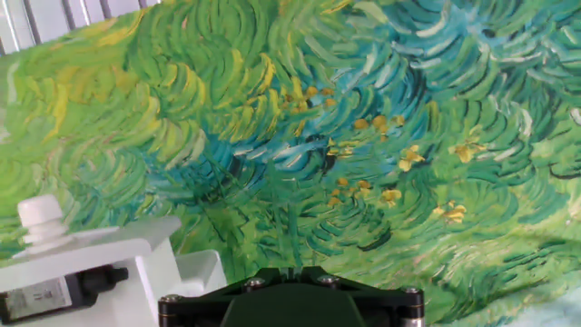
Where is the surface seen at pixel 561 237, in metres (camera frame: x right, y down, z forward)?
(0.297, 0.076, 0.457)

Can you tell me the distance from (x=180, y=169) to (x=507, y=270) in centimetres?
37.9

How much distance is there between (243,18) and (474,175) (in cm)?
29.9

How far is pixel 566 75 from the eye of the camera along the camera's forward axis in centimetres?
44.4

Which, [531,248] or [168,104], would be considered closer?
[168,104]

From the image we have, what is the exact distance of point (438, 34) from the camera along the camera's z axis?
1.428ft

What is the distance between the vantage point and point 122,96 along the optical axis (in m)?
0.43

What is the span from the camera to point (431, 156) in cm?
44.7

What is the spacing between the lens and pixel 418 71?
43.8cm

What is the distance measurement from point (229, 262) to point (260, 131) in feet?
0.48

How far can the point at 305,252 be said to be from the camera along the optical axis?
0.45 m

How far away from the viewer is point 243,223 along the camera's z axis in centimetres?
44.0

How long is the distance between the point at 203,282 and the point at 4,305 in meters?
0.15

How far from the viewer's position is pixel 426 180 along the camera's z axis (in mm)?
449

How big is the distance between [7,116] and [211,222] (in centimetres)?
23.7

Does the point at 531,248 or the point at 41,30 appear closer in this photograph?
the point at 41,30

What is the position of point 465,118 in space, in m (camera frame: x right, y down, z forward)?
(0.185, -0.055, 0.445)

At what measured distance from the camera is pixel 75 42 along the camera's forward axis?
42.5cm

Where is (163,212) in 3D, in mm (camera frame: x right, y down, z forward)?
(-140, 46, 440)

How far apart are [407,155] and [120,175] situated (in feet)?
1.01
